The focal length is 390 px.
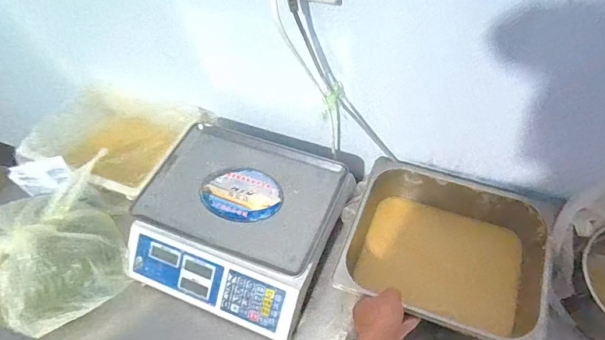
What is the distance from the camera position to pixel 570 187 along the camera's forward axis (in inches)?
24.19

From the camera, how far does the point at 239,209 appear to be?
0.697 m

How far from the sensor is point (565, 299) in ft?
2.004

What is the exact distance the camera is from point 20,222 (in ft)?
2.264

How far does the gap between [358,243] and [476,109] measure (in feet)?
1.026

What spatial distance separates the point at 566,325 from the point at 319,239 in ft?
1.437

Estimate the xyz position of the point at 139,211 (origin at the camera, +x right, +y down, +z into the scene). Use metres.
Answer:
(-0.284, 0.074, 0.708)

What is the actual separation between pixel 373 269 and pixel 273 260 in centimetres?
19.9

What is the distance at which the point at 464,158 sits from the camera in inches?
27.29

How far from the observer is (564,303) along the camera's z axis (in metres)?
0.612

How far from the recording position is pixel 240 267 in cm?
64.8

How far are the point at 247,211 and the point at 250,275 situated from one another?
115mm

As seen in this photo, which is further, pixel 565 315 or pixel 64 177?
pixel 64 177

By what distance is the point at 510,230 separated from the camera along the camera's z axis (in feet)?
2.244

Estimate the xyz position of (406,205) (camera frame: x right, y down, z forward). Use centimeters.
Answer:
(20.5, 7.1, 74.8)

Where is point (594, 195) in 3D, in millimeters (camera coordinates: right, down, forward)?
(467, 41, 589)

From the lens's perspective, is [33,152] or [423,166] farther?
[33,152]

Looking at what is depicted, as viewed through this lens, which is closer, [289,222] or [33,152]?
[289,222]

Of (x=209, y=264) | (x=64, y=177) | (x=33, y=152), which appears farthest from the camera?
(x=33, y=152)

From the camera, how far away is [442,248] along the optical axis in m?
0.711

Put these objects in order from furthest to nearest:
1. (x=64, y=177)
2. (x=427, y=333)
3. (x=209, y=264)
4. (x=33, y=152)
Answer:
(x=33, y=152)
(x=64, y=177)
(x=209, y=264)
(x=427, y=333)

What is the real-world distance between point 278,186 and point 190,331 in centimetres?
29.6

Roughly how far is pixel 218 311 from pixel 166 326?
10.6cm
